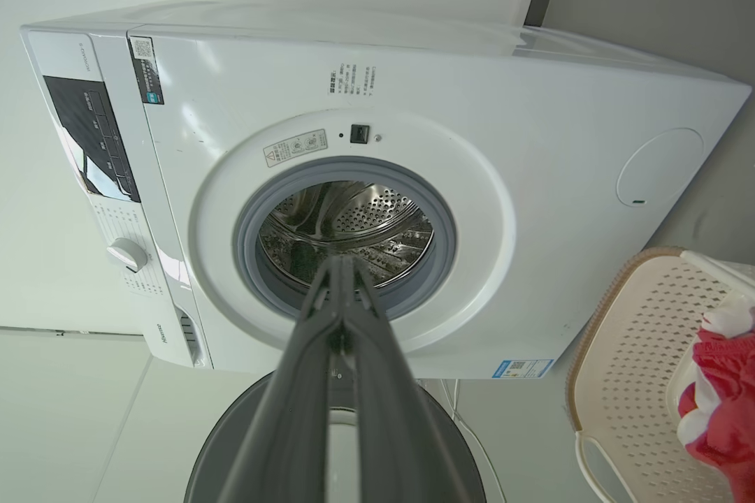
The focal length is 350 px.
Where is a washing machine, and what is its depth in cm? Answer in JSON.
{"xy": [468, 152], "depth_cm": 42.7}
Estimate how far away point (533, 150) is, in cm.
41.1
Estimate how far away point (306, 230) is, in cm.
96.4
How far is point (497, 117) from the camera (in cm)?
38.6
